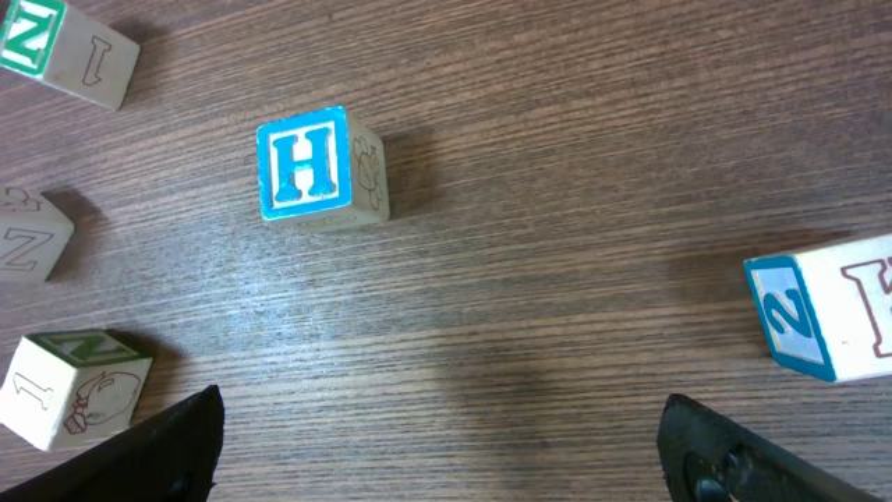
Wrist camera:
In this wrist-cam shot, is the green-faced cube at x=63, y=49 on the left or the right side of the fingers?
Left
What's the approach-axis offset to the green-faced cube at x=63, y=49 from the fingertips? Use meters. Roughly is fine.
0.11 m
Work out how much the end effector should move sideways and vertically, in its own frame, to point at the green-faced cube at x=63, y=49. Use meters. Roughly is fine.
0.14 m left, 0.07 m up
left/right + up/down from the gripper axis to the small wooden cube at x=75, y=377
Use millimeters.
122 mm left, 29 mm down
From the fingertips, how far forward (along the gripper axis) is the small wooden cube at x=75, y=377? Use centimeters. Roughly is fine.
5 cm
